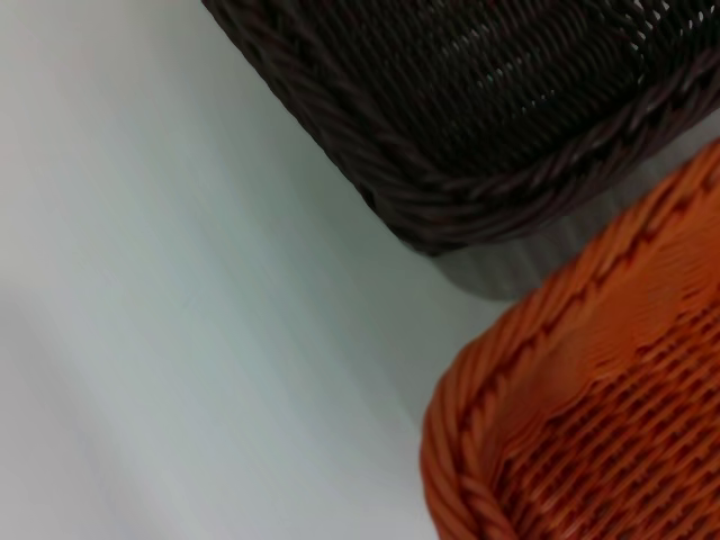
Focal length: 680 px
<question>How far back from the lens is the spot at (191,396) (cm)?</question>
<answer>about 25.7 cm</answer>
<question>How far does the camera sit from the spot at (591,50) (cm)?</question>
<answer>about 30.9 cm</answer>
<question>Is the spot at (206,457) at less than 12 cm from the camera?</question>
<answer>no</answer>
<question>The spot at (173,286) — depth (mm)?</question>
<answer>about 269 mm</answer>
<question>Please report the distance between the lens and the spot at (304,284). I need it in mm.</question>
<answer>about 274 mm</answer>
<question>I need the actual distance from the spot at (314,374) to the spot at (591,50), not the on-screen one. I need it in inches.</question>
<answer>about 7.5 in</answer>
